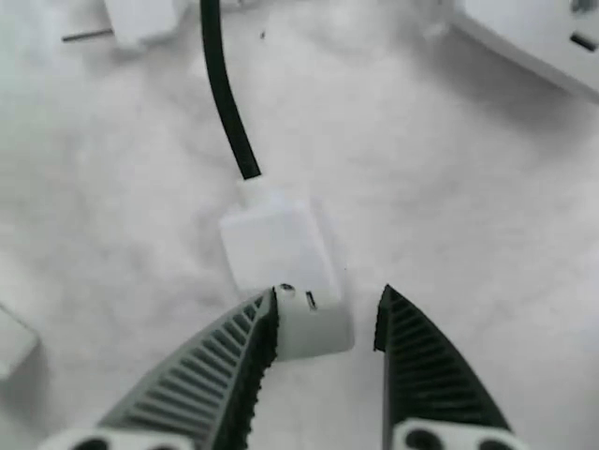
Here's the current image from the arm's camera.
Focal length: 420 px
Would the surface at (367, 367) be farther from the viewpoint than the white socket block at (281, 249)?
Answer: yes
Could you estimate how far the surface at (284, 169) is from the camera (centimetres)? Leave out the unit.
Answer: 11.2
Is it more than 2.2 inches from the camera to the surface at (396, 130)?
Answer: yes
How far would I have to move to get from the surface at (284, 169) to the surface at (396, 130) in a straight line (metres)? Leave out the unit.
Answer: 0.030
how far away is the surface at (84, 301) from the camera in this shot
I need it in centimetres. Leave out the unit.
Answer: 13.2
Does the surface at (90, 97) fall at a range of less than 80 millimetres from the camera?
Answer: no
